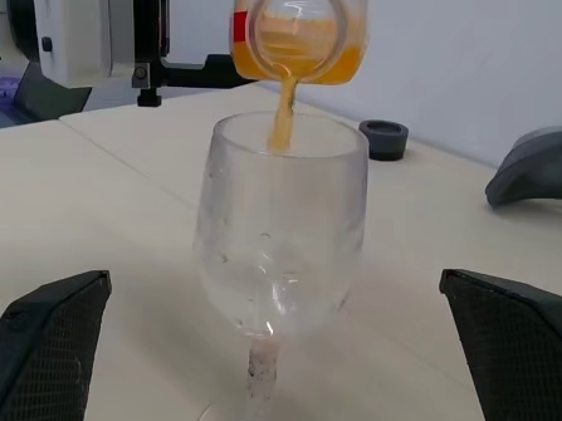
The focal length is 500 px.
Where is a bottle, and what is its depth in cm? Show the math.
Position in the image: (298, 25)
Endpoints: (231, 21), (366, 30)
Span in the image = √((366 − 231)² + (30 − 21)²) = 135 px
Physical span ≈ 4.9 cm
Depth = focal length × physical span ÷ span in the image = 500 × 4.9 ÷ 135 = 18.1 cm
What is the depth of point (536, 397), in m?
0.072
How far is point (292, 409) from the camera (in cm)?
28.8
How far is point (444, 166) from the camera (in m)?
0.603
